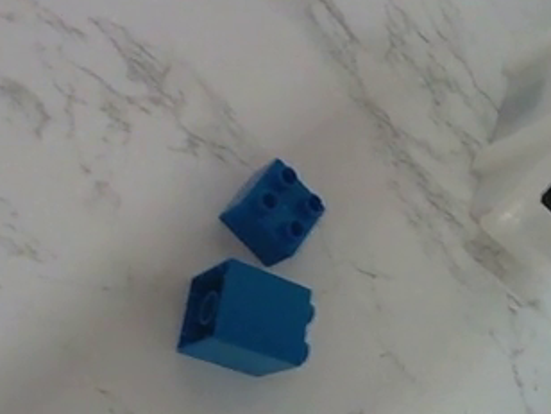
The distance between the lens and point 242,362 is 26.8 centimetres.
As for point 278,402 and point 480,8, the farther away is point 480,8.
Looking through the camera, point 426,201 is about 37.5 centimetres away.
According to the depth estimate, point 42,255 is 25.2 centimetres from the camera.
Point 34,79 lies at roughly 27.3 centimetres from the camera.
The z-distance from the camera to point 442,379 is 34.0 centimetres.
